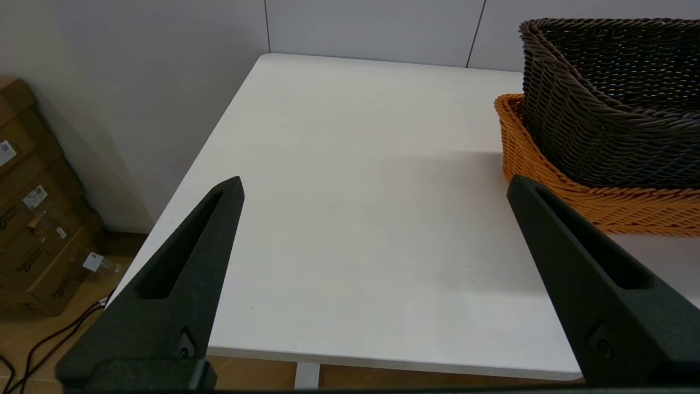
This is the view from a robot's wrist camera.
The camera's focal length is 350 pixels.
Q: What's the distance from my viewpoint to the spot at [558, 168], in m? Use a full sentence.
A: The z-distance from the camera to the spot at [558, 168] is 0.342 m.
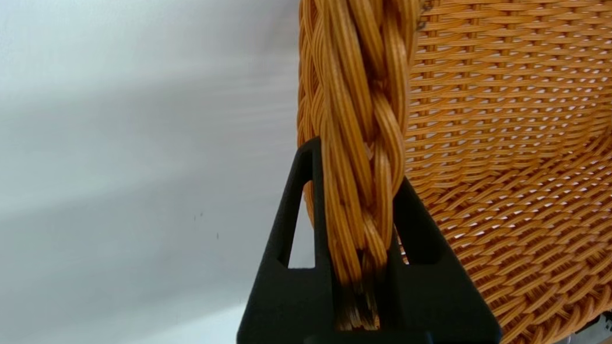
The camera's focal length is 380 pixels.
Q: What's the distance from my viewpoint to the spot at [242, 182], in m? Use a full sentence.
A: The z-distance from the camera to the spot at [242, 182] is 0.237 m.
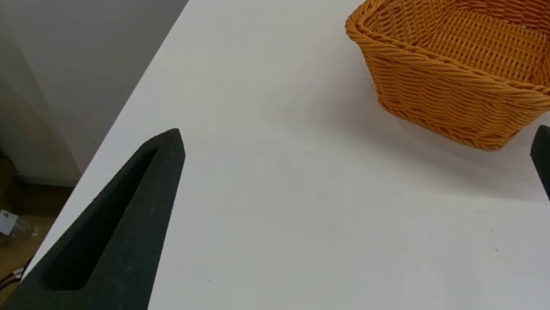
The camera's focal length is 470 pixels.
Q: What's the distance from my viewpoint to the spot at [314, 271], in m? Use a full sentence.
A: The z-distance from the camera to the spot at [314, 271] is 0.315 m.
